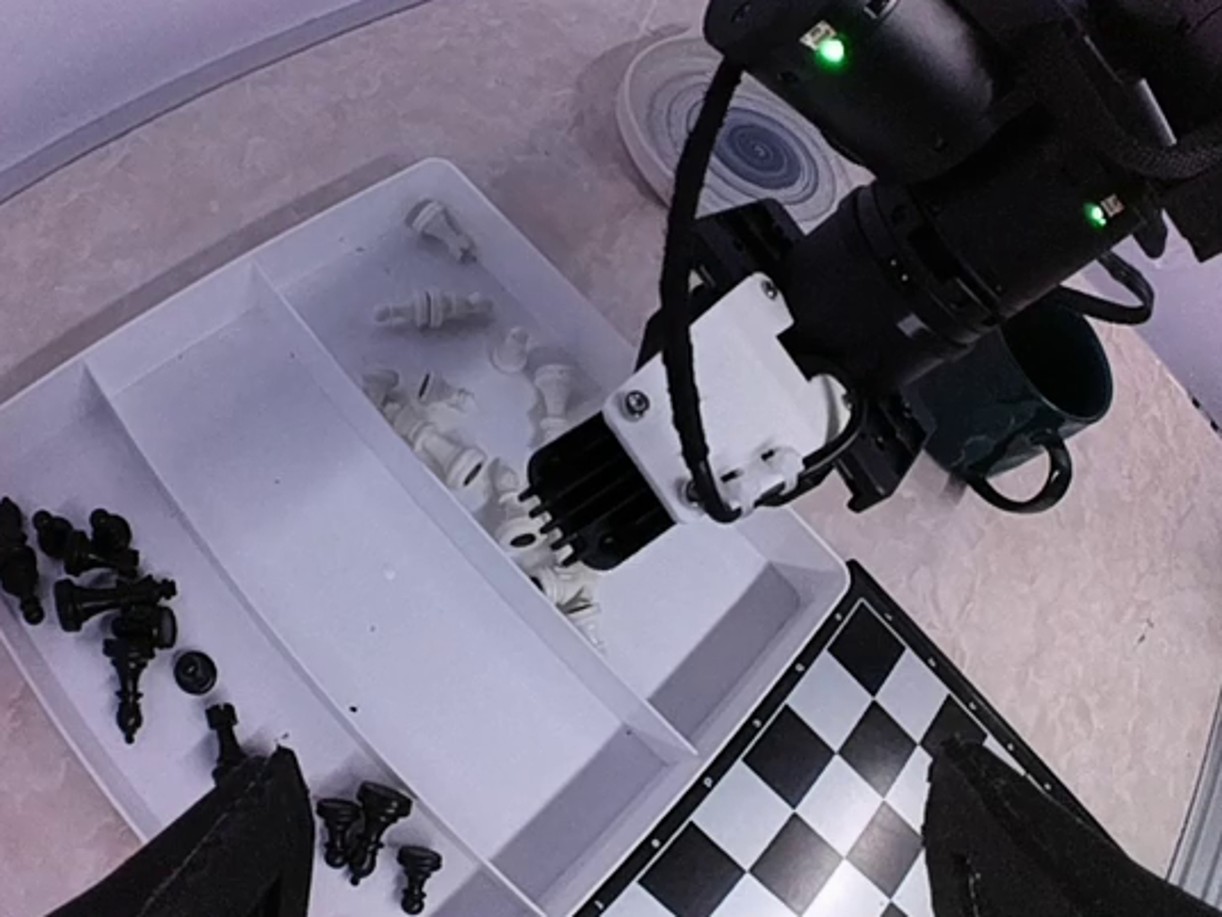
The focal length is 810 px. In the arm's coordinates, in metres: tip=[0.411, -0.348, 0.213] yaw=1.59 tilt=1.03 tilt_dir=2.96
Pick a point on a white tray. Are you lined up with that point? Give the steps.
White tray: at (377, 639)
Going straight down, the gripper lands at: (442, 821)
Offset right in the image ~ -0.026 m
Offset up in the image ~ 0.067 m
Image right, in the arm's axes = (cos(yaw), sin(yaw)) = (cos(1.59), sin(1.59)) = (-0.019, 1.000)
Image up, in the arm's axes = (-sin(yaw), cos(yaw)) = (-1.000, -0.019)
Move = offset right * image right + offset up * image up = -0.026 * (-0.019, 1.000) + 0.067 * (-1.000, -0.019) = (-0.067, -0.027) m
Goal = tip + move = (0.411, -0.348) + (-0.067, -0.027) = (0.344, -0.375) m
Distance to move = sqrt((-0.067)**2 + (-0.027)**2) = 0.072 m
Lined up (within 0.02 m)? 0.072 >= 0.02, so no
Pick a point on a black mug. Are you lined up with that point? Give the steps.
Black mug: at (999, 407)
Going straight down, the gripper lands at: (442, 821)
Offset right in the image ~ 0.250 m
Offset up in the image ~ 0.176 m
Image right, in the arm's axes = (cos(yaw), sin(yaw)) = (cos(1.59), sin(1.59)) = (-0.019, 1.000)
Image up, in the arm's axes = (-sin(yaw), cos(yaw)) = (-1.000, -0.019)
Move = offset right * image right + offset up * image up = 0.250 * (-0.019, 1.000) + 0.176 * (-1.000, -0.019) = (-0.181, 0.247) m
Goal = tip + move = (0.411, -0.348) + (-0.181, 0.247) = (0.230, -0.101) m
Distance to move = sqrt((-0.181)**2 + 0.247**2) = 0.306 m
Lined up (within 0.02 m)? 0.306 >= 0.02, so no
